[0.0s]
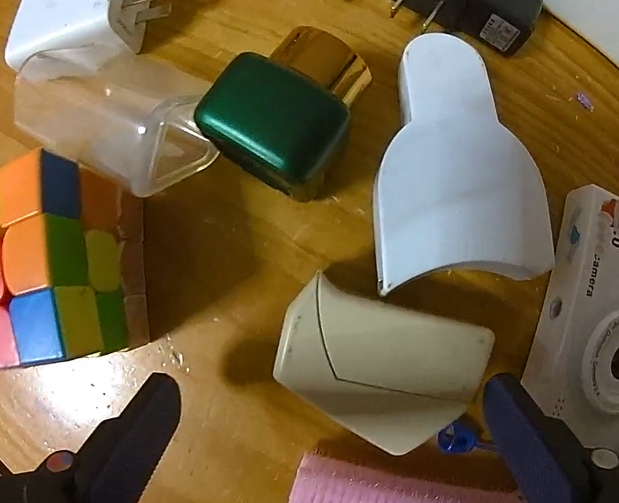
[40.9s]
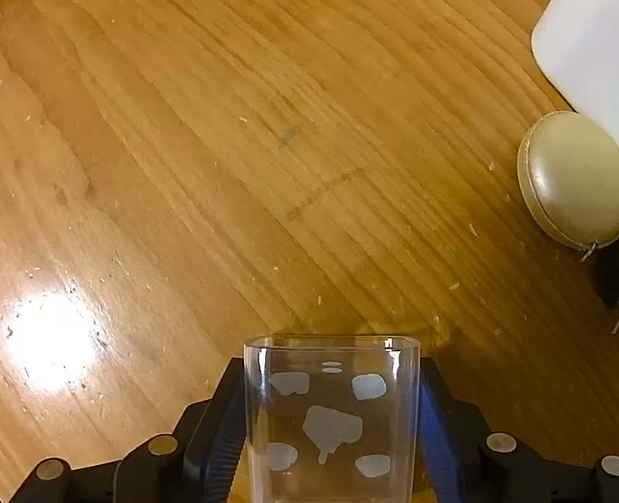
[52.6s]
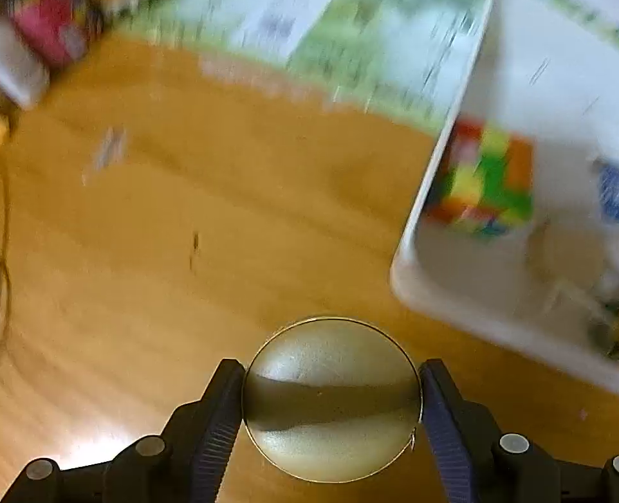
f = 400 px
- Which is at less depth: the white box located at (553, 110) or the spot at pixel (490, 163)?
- The spot at pixel (490, 163).
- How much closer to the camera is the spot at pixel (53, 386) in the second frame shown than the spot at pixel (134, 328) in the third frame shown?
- 112 mm.
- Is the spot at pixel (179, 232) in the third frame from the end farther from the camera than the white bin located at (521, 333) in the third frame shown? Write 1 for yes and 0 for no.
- 0
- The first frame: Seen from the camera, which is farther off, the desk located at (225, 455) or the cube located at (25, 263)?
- The desk.
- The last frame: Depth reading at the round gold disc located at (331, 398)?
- Approximately 100 mm.
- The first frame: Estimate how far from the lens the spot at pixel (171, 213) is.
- Approximately 135 mm.
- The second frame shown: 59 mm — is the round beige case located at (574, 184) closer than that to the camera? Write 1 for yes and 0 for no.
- 0
